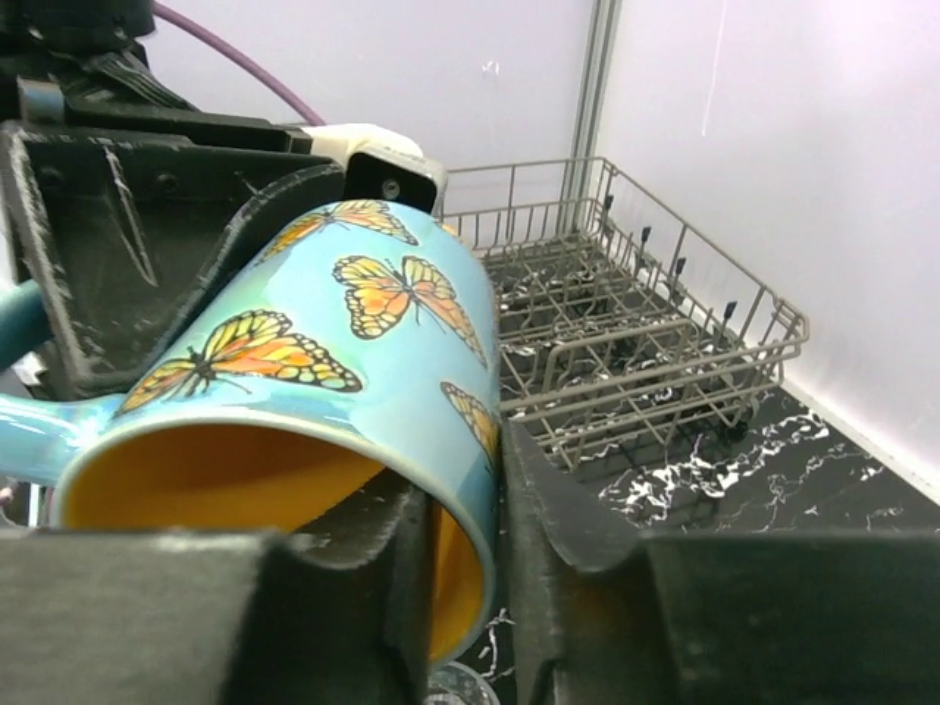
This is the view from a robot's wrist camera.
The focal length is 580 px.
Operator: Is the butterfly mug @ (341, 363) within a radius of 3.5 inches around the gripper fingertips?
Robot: yes
